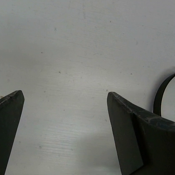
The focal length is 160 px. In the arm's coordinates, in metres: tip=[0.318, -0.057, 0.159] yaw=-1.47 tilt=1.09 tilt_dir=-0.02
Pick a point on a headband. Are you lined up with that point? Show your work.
Headband: at (163, 85)
Where the gripper would land, going straight down: (50, 101)
Gap right in the picture ≈ 0.217 m
Gap up in the picture ≈ 0.030 m
Picture right, in the arm's axes = (cos(yaw), sin(yaw)) = (cos(-1.47), sin(-1.47)) = (0.101, -0.995)
Picture up, in the arm's axes = (-sin(yaw), cos(yaw)) = (0.995, 0.101)
Move = gap right × picture right + gap up × picture up = 0.217 × (0.101, -0.995) + 0.030 × (0.995, 0.101) = (0.052, -0.213) m
Goal = tip + move = (0.318, -0.057) + (0.052, -0.213) = (0.370, -0.270) m
Length of the move = √(0.052² + (-0.213)²) = 0.219 m
Lined up (within 0.02 m)? 0.219 ≥ 0.02, so no
